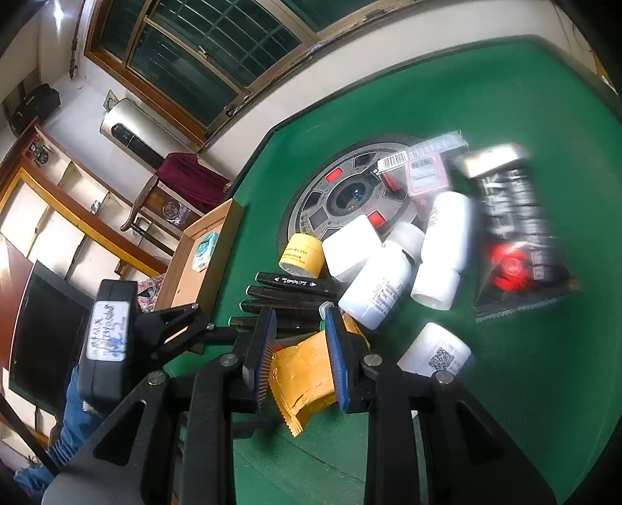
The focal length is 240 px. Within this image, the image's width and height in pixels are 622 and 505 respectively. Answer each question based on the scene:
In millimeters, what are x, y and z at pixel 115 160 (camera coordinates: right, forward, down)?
(-1505, 1428, -787)

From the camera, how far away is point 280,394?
0.447 feet

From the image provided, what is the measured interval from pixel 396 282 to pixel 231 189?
1.883 feet

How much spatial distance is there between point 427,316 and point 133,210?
48.59 inches

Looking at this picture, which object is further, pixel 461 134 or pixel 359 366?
pixel 461 134

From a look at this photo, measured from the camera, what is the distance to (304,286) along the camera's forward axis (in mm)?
211

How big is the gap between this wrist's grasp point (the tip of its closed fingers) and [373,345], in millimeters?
67

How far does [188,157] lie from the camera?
104.7 cm

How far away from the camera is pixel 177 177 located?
1.017 meters

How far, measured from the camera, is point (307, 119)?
1.808ft

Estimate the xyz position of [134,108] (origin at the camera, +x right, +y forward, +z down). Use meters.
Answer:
(-1.281, 1.277, -1.147)

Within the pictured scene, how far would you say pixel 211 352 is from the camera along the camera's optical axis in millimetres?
291

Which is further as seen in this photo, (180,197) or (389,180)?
(180,197)

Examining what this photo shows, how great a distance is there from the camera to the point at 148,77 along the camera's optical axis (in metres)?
1.285

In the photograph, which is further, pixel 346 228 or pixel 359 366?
pixel 346 228

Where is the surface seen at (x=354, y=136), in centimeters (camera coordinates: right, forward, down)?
(8.7, 33.8, -18.8)

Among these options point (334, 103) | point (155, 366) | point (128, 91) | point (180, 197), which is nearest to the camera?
point (155, 366)

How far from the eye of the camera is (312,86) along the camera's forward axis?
109.2 centimetres

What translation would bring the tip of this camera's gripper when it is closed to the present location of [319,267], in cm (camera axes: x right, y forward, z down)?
(1.7, 8.5, -2.7)

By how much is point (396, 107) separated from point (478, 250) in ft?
1.005

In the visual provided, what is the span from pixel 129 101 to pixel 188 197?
1.193 meters

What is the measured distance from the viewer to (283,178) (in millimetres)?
425

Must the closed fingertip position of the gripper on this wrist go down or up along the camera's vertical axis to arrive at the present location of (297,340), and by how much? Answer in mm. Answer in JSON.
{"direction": "down", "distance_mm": 32}

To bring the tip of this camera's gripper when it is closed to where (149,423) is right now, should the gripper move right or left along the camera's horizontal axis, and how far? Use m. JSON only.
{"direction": "left", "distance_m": 0.044}

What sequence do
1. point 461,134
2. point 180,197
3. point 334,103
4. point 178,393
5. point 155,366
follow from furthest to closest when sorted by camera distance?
point 180,197, point 334,103, point 461,134, point 155,366, point 178,393

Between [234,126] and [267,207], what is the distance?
146.1 cm

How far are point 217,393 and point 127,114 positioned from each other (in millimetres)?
2049
